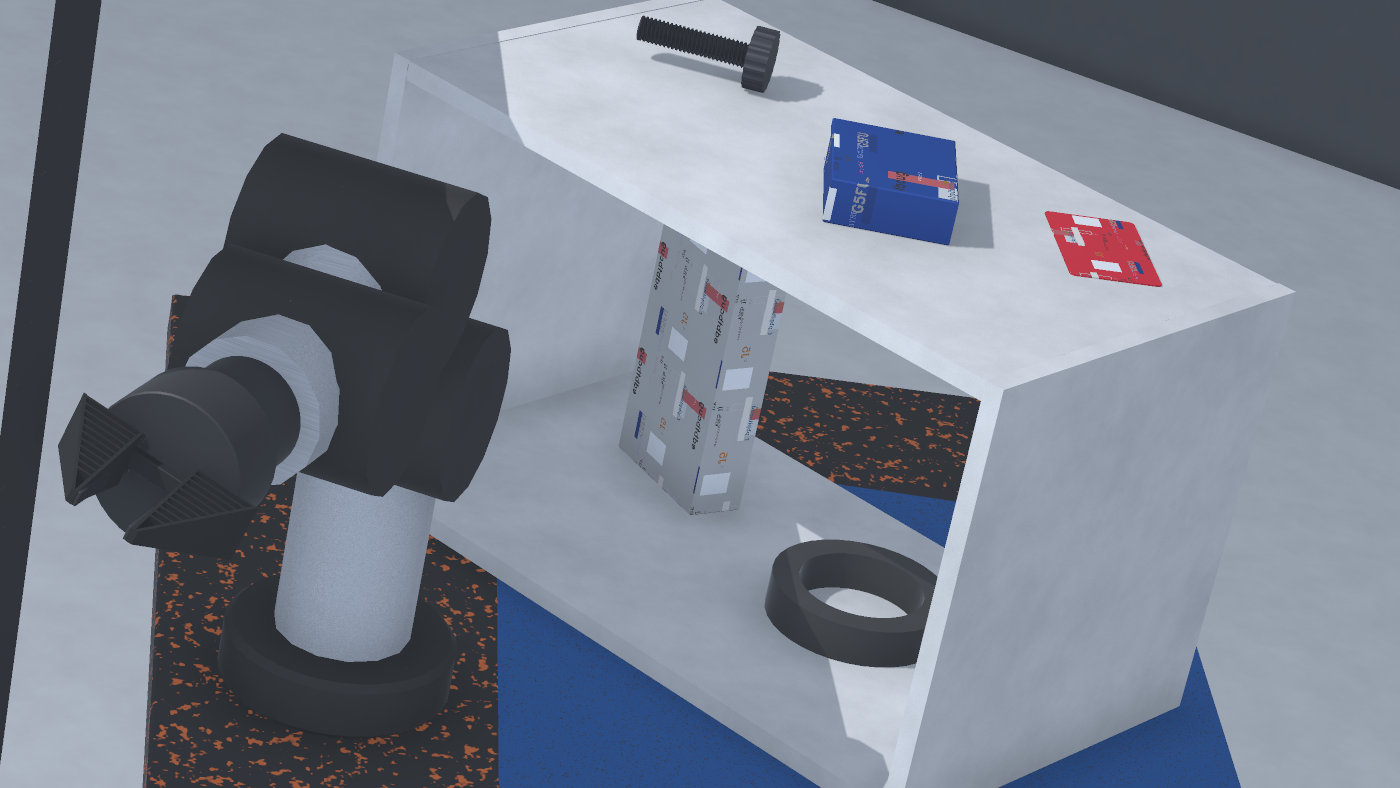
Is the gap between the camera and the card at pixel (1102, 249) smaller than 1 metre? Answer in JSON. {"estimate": false}
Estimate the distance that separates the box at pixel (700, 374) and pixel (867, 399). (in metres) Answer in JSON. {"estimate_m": 0.28}
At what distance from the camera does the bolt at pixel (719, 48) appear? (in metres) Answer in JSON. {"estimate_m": 2.41}
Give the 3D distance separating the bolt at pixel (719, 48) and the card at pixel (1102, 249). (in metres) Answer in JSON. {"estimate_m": 0.27}
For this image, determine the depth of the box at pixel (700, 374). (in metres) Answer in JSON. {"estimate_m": 2.46}
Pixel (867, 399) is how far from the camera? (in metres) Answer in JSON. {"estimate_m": 2.72}
